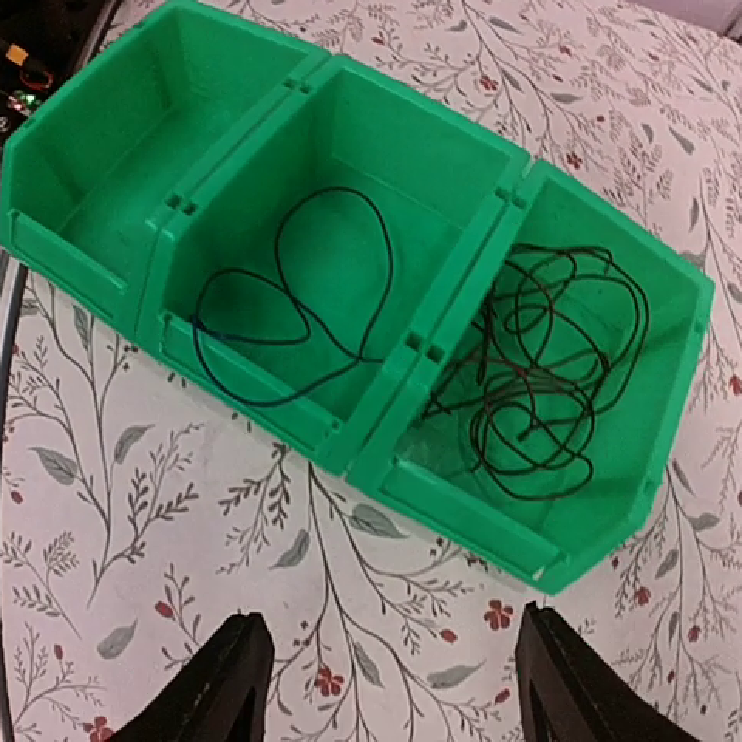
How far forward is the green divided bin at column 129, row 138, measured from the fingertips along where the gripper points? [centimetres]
The remaining forward travel before the fingers are even with the green divided bin at column 129, row 138 is 26.7 centimetres.
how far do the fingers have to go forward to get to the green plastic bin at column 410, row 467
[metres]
In the pointing direction, the distance still to close between the jaws and the green plastic bin at column 410, row 467 is 0.124 metres.
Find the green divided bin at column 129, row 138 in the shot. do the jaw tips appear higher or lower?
The jaw tips are lower in the shot.
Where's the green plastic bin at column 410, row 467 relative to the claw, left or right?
In this image, the green plastic bin at column 410, row 467 sits on the gripper's right.
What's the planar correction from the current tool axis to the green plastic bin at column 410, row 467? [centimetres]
To center the green plastic bin at column 410, row 467 on the tool axis, the gripper moves 1.1 centimetres to the right and 4.9 centimetres down.
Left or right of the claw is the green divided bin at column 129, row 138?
Relative to my fingers, the green divided bin at column 129, row 138 is on my left.
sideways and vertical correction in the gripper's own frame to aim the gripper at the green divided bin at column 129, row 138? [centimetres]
The in-plane displacement from the gripper axis to the green divided bin at column 129, row 138 amounts to 16.6 centimetres to the left and 9.7 centimetres up.
